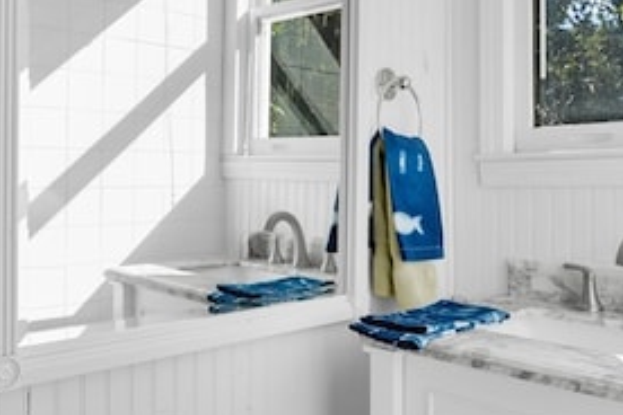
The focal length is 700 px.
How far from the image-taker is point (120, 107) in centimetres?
109

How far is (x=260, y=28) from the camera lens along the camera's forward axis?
4.30 feet

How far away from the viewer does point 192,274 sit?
124 centimetres

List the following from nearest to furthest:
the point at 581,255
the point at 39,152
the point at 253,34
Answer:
the point at 39,152, the point at 253,34, the point at 581,255

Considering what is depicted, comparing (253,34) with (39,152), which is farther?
(253,34)

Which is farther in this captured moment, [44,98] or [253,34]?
[253,34]

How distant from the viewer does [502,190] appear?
69.7 inches

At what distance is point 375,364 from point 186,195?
0.50 meters

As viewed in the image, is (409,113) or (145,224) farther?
(409,113)

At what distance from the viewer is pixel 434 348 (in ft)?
4.21

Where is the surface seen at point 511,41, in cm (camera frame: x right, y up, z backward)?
(48, 41, -176)

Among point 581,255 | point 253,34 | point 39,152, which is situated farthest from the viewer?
point 581,255

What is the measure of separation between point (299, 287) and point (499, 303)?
20.0 inches

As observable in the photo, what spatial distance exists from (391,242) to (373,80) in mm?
362

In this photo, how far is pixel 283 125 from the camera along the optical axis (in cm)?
138

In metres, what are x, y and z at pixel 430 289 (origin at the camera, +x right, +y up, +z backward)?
(0.26, -0.18, -1.62)

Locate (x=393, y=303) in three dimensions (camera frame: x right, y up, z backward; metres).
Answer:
(0.18, -0.22, -1.62)

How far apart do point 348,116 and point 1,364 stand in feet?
2.85

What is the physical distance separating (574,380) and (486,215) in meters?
0.73

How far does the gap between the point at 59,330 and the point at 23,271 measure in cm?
11

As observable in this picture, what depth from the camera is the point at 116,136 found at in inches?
42.9

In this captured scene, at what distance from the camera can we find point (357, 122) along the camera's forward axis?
1.52 metres

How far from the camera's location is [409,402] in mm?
1366
